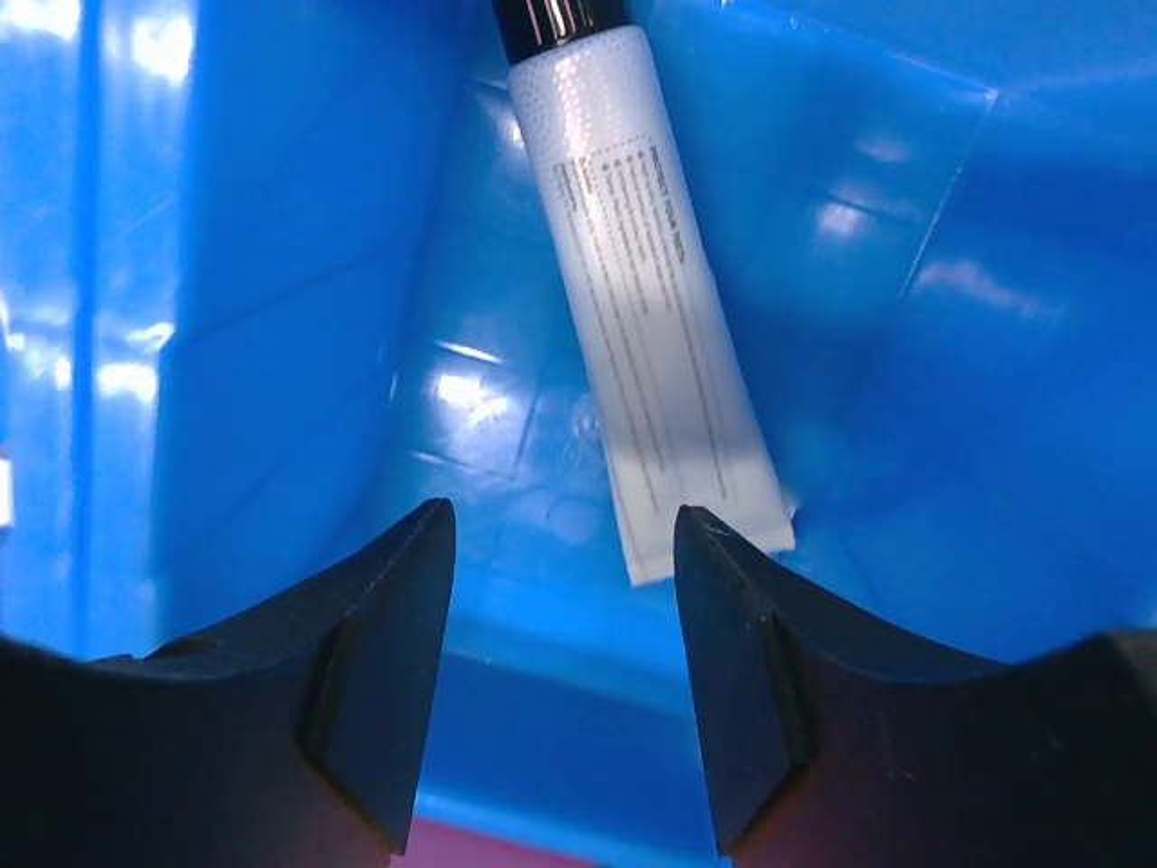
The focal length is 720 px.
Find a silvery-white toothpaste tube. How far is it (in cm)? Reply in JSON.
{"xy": [680, 433], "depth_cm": 18.4}
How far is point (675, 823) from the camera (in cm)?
20.6
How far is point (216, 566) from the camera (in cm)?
12.1
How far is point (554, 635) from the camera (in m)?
0.233
